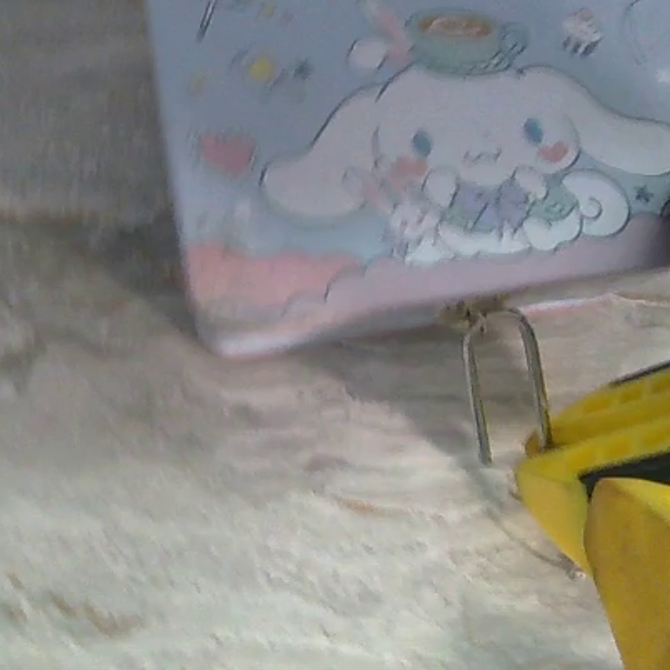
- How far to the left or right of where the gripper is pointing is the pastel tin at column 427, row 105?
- right: 4.4 cm
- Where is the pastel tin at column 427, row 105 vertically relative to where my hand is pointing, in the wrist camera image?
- up: 3.4 cm
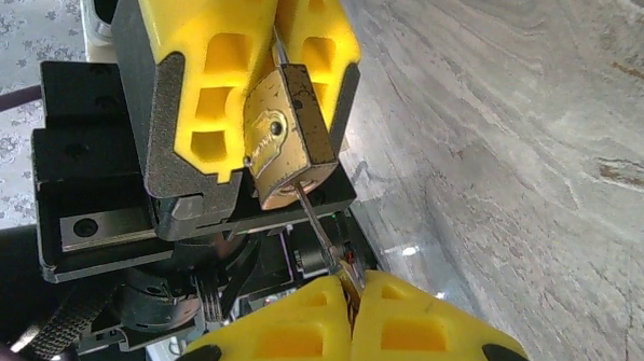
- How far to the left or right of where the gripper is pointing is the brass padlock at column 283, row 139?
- left: 1.5 cm
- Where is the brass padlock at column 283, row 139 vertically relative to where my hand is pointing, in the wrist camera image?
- up: 3.1 cm
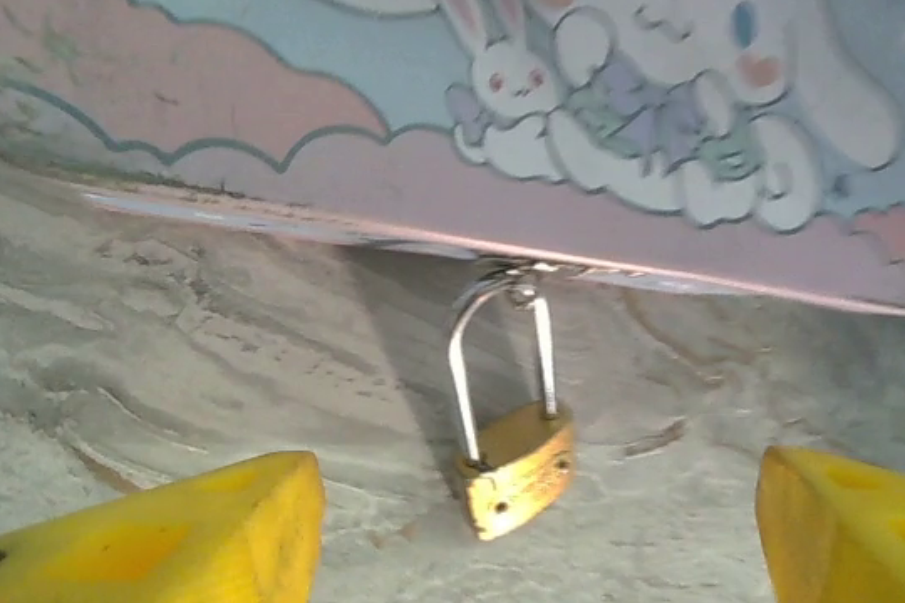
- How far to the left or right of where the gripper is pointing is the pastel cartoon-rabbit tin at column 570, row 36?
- right: 0.5 cm
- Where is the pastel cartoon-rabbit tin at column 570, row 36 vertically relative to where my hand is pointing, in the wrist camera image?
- up: 5.7 cm
